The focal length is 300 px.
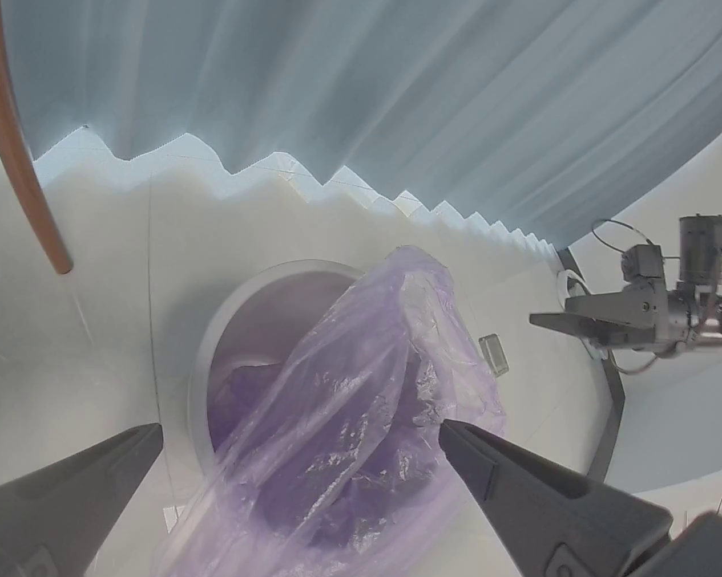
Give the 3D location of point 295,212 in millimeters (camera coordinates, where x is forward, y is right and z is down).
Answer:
(586, -131, -156)

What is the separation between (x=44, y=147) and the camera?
260mm

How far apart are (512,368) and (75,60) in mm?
1204

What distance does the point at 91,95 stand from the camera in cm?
28.1

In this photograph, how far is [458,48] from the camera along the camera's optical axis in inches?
18.31

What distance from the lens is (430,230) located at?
2.872ft

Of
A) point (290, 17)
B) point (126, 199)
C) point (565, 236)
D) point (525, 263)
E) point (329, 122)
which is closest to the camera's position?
point (290, 17)

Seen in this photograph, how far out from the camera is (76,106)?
0.278m

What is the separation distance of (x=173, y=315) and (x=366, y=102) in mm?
486

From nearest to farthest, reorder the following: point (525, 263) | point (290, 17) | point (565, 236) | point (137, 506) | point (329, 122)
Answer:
point (137, 506) < point (290, 17) < point (329, 122) < point (525, 263) < point (565, 236)

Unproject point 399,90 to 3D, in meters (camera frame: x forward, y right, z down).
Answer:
(0.459, 0.080, -0.339)

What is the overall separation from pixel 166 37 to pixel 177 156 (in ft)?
0.830

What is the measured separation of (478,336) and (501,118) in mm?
557

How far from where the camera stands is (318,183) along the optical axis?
66.8 centimetres

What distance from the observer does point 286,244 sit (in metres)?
0.535

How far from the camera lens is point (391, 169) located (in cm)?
69.1

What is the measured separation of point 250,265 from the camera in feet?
1.542

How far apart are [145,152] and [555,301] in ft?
5.730

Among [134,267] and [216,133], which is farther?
[216,133]

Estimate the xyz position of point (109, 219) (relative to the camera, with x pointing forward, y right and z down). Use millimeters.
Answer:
(343, -382, -110)

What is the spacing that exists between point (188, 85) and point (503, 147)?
0.729 metres

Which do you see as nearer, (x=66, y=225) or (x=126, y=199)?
(x=66, y=225)

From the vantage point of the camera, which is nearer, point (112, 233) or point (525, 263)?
point (112, 233)
